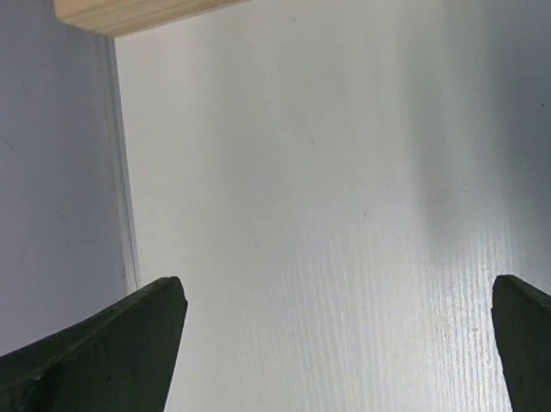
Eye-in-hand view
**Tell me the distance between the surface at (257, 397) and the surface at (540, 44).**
~288 mm

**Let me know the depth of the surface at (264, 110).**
~360 mm

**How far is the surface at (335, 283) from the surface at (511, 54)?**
~172 mm

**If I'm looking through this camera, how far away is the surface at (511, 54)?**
~282 mm

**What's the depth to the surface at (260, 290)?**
~369 mm

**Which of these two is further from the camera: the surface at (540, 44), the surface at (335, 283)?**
the surface at (335, 283)

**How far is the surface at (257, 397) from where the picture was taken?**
~375 mm

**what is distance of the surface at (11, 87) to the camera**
~410 mm

